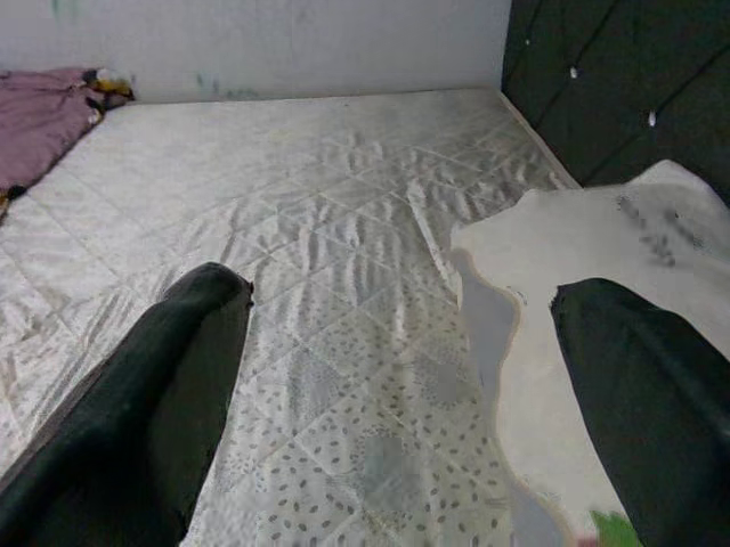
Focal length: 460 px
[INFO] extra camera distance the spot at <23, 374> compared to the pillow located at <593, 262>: 119 mm.
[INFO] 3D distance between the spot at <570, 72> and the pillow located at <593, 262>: 582 mm.
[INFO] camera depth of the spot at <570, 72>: 872 mm.
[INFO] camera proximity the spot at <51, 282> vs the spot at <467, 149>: The spot at <51, 282>.
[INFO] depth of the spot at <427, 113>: 1160 mm.
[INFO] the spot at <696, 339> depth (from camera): 72 mm.
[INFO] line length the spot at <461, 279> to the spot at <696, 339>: 513 mm.
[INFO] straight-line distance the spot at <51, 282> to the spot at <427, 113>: 880 mm.
